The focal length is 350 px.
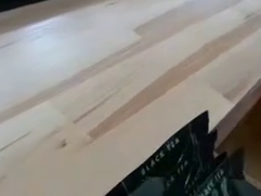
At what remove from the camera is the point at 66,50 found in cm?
27.8

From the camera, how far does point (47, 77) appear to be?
250 mm

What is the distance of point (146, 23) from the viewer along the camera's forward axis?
0.334 m

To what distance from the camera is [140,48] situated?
301 mm

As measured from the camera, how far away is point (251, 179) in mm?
207

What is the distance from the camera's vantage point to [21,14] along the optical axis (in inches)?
11.84

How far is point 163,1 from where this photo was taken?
1.233 feet

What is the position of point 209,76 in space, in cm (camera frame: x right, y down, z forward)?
(6.7, -1.8, 29.3)

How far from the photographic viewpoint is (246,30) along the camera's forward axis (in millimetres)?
369

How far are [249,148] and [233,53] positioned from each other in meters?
0.130

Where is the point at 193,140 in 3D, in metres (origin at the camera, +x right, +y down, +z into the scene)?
(0.023, 0.016, 0.127)

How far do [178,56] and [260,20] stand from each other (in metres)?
0.154

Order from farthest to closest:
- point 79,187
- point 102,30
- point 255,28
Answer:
point 255,28
point 102,30
point 79,187

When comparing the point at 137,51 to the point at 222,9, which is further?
the point at 222,9

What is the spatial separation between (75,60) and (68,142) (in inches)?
3.17

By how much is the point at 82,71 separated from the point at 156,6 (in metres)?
0.137

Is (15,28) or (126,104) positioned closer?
(126,104)
